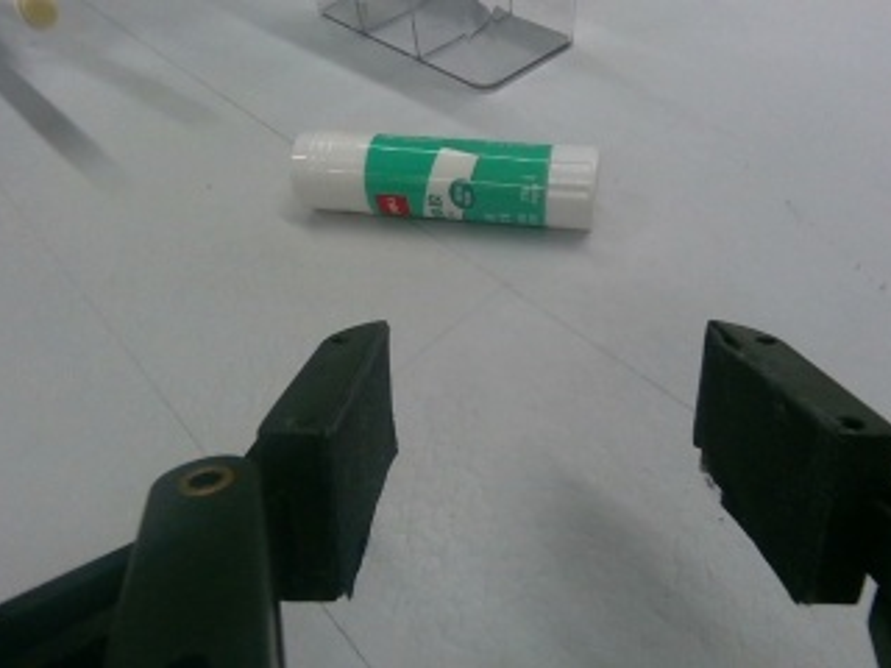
Quick question, how long is the glue stick @ <382, 173>?
A) 21.7 cm
B) 14.4 cm
C) 9.5 cm
D) 32.7 cm
C
